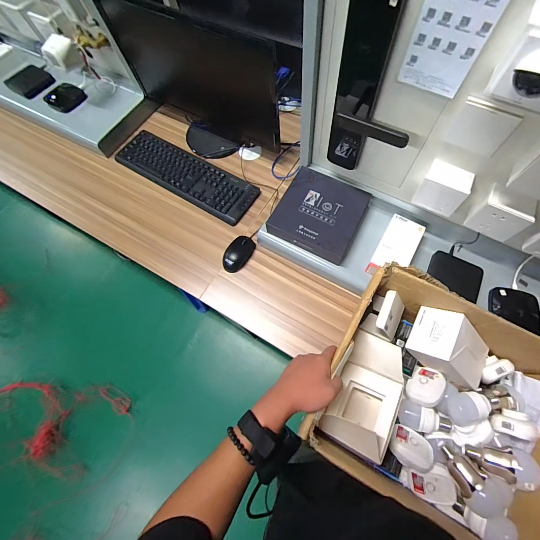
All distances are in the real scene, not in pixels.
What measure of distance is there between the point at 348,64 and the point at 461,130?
23.5 centimetres

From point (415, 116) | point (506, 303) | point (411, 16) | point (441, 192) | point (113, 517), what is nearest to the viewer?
point (411, 16)

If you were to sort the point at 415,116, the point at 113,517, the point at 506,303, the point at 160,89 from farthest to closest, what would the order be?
the point at 113,517, the point at 160,89, the point at 506,303, the point at 415,116

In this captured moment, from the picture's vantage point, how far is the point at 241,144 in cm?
93.4

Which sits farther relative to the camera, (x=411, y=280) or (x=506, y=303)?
(x=506, y=303)

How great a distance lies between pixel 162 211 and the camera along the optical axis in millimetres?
869

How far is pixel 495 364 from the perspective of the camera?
1.774 ft

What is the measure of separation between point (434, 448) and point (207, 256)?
661mm

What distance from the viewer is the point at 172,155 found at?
3.017ft

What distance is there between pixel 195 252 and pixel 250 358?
910mm

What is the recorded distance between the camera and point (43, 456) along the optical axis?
1.399 m

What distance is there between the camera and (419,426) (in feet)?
1.734

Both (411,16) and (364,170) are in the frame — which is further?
(364,170)

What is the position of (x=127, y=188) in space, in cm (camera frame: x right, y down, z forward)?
(-45.4, -26.9, 94.4)

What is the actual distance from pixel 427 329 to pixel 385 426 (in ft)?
0.615

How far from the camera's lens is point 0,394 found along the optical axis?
1.427 metres

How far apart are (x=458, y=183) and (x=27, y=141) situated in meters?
1.389

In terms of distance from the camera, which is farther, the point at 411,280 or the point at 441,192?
the point at 441,192

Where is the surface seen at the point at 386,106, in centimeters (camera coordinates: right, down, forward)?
(22.5, -31.6, 50.7)

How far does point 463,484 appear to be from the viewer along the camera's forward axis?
470 millimetres

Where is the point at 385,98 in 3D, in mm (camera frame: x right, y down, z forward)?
(218, -323, 492)

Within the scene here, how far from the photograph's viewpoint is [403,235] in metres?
0.648

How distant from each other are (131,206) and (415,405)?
0.909 m
